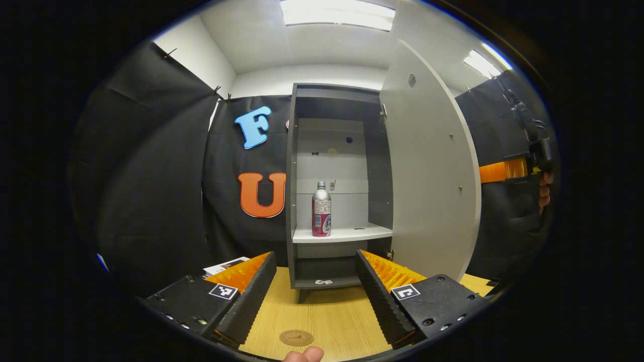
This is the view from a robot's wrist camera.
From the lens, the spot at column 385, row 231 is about 51.2 cm away.
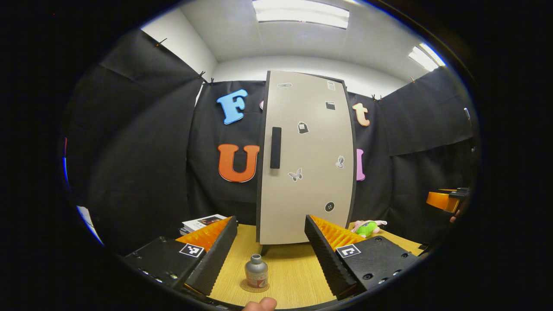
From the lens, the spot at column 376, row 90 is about 130.3 cm away.
